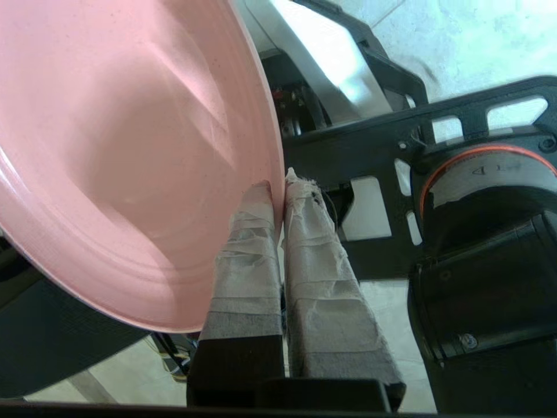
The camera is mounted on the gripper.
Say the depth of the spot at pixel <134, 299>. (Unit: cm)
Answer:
It's about 20.6 cm away.
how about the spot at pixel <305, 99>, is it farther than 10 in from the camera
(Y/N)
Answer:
Y
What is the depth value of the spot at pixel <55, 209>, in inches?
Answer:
8.3 in, roughly.
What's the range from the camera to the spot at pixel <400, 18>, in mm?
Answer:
Roughly 690 mm.
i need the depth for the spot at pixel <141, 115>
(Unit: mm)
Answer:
Approximately 184 mm.
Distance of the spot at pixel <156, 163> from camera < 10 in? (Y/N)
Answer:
Y
